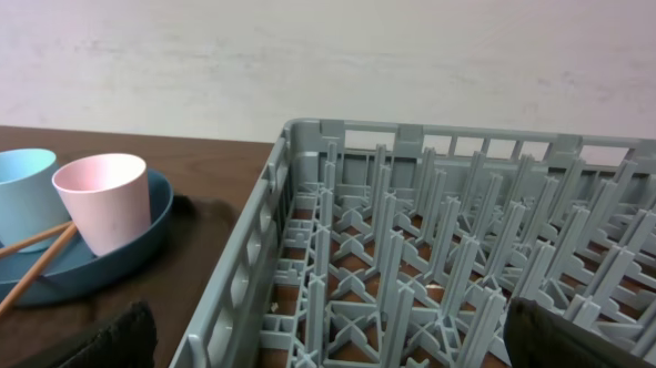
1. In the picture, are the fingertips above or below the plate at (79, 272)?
below
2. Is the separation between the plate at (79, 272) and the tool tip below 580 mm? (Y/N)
Y
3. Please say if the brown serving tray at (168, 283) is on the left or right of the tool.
left
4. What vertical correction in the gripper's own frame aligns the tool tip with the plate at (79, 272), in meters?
down by 0.097 m
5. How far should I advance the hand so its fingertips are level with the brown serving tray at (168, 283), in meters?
approx. 0.193 m
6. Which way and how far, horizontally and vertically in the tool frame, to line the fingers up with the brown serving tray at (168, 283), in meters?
left by 0.142 m, down by 0.136 m
